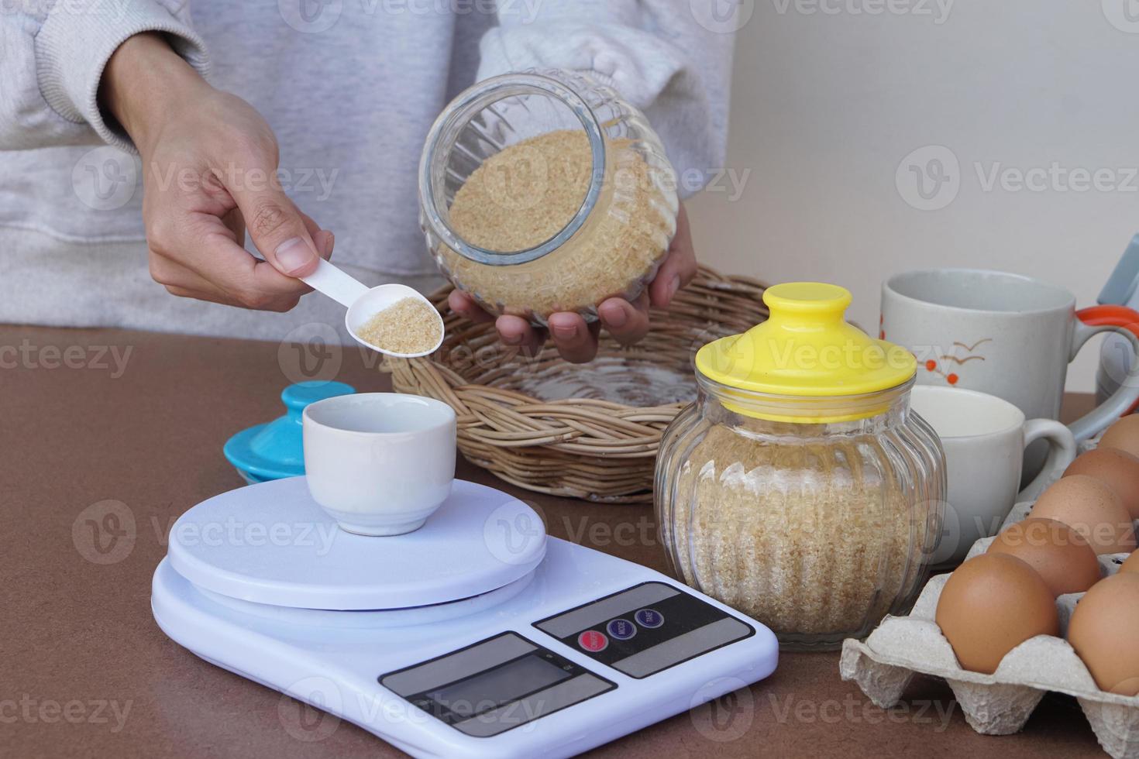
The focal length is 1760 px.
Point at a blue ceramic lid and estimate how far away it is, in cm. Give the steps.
Location: (279, 436)
Edges: (242, 475), (331, 382)
Span in pixels = sqrt((331 - 242)^2 + (475 - 382)^2) = 129 px
Actual span: about 6.0 cm
Depth = focal length * actual span / span in pixels = 1760 * 6.0 / 129 = 81.9 cm
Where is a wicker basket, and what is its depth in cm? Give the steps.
Location: (576, 424)
Edges: (399, 390), (765, 315)
Span in pixels = sqrt((765 - 399)^2 + (390 - 315)^2) = 374 px
Actual span: about 17.3 cm
Depth = focal length * actual span / span in pixels = 1760 * 17.3 / 374 = 81.4 cm
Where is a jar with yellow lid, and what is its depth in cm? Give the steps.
Location: (803, 473)
Edges: (796, 283), (813, 647)
Span in pixels = sqrt((813 - 796)^2 + (647 - 283)^2) = 364 px
Actual span: about 14.1 cm
Depth = focal length * actual span / span in pixels = 1760 * 14.1 / 364 = 68.2 cm
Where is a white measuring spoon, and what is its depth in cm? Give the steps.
Location: (366, 303)
Edges: (311, 273), (442, 342)
Span in pixels = sqrt((442 - 311)^2 + (342 - 273)^2) = 148 px
Actual span: about 6.6 cm
Depth = focal length * actual span / span in pixels = 1760 * 6.6 / 148 = 78.5 cm
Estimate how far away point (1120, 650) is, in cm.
61.1
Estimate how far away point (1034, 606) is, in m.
0.629
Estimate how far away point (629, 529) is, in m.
0.795
